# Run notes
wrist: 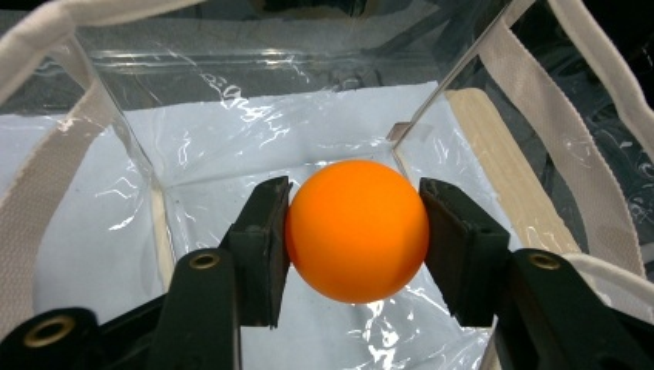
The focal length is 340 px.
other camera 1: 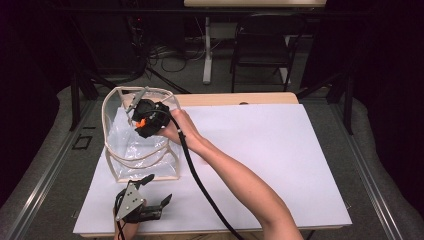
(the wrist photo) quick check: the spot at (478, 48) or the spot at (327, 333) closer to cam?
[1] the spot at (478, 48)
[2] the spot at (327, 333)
1
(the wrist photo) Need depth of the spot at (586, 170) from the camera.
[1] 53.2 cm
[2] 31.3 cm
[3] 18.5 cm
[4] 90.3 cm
3
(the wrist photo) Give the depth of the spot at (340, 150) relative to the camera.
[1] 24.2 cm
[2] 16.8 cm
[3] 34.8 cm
3
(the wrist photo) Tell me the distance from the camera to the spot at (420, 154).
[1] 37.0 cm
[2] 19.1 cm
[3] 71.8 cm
1
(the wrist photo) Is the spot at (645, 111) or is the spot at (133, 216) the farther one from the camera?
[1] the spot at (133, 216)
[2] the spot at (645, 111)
1
